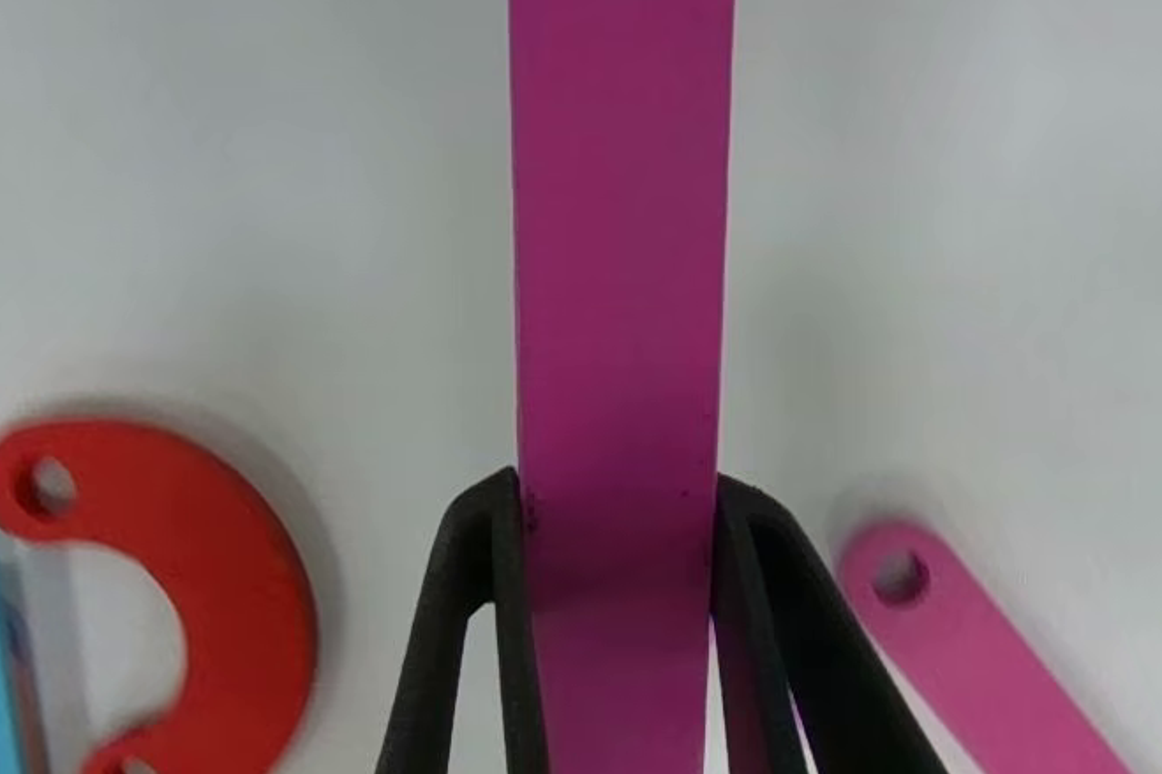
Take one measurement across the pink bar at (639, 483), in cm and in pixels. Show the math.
Physical span ≈ 2.0 cm
Endpoints: (521, 483), (716, 483)
Span in pixels = 716 - 521 = 195 px
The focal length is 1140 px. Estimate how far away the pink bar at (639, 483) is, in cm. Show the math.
Distance from the camera = focal length * physical span / span in pixels = 1140 * 2.0 / 195 = 11.7 cm
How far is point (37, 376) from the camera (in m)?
0.181
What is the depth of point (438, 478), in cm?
18.2
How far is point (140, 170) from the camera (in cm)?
17.5
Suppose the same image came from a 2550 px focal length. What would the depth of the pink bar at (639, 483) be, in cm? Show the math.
Distance from the camera = focal length * physical span / span in pixels = 2550 * 2.0 / 195 = 26.2 cm
